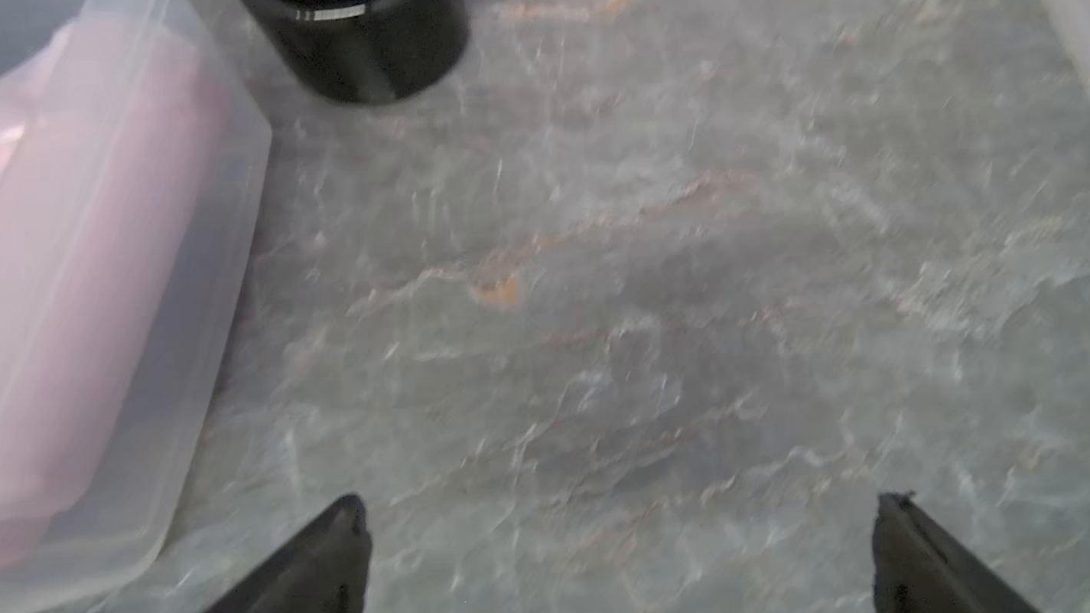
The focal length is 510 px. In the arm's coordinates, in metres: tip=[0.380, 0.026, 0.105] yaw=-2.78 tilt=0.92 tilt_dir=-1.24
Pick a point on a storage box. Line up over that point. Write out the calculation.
Storage box: at (59, 87)
Going straight down, the gripper lands at: (604, 522)
Offset right in the image ≈ -0.147 m
Offset up in the image ≈ 0.094 m
Image right, in the arm's axes = (cos(yaw), sin(yaw)) = (cos(-2.78), sin(-2.78)) = (-0.935, -0.354)
Image up, in the arm's axes = (-sin(yaw), cos(yaw)) = (0.354, -0.935)
Move = offset right * image right + offset up * image up = -0.147 * (-0.935, -0.354) + 0.094 * (0.354, -0.935) = (0.171, -0.036) m
New position = tip + move = (0.380, 0.026) + (0.171, -0.036) = (0.551, -0.010) m
Distance to move = sqrt(0.171^2 + (-0.036)^2) = 0.175 m
Lined up before the move (within 0.02 m)? 0.175 >= 0.02, so no
